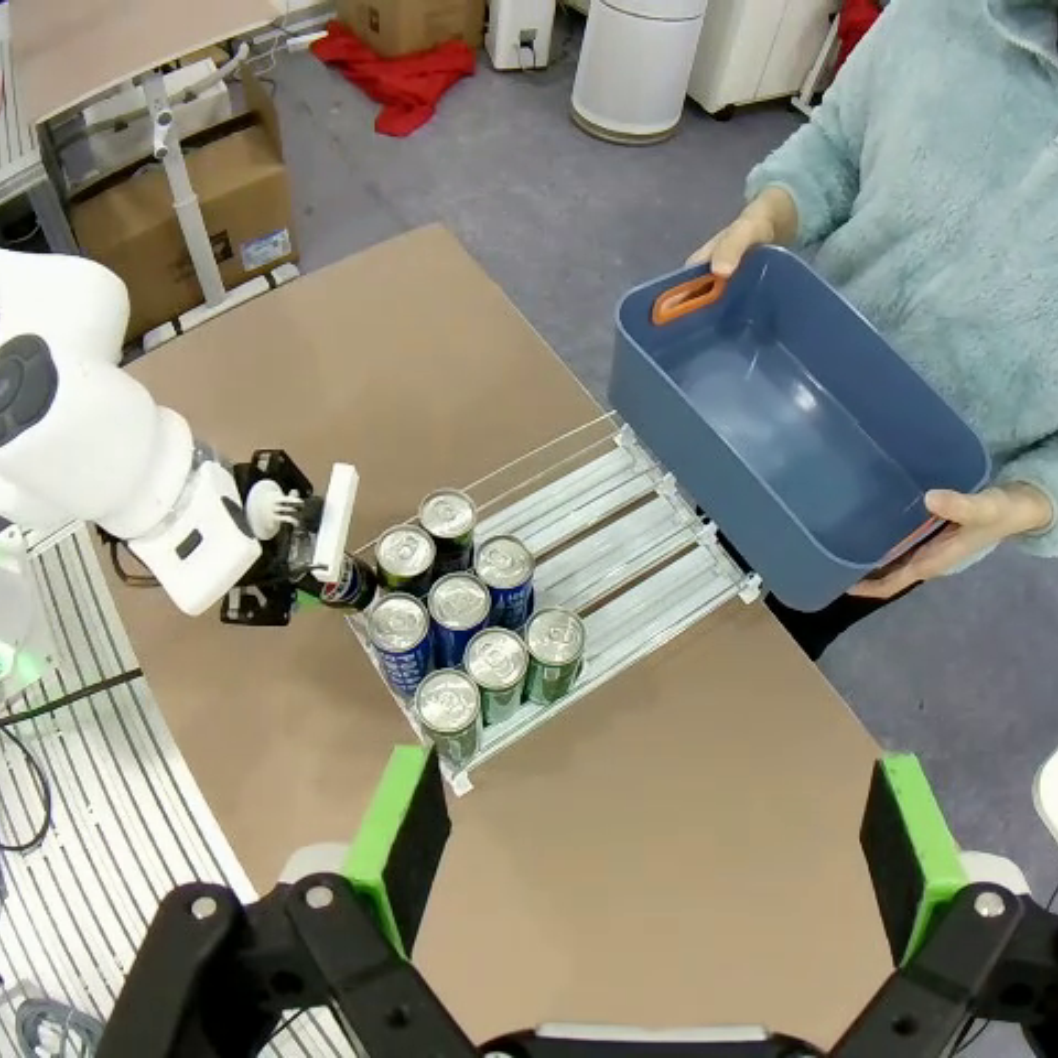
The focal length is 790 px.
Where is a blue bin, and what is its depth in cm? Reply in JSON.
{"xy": [787, 430], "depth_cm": 70.0}
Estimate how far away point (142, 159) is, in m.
1.627
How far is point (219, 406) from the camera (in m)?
0.843
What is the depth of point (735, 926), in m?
0.689
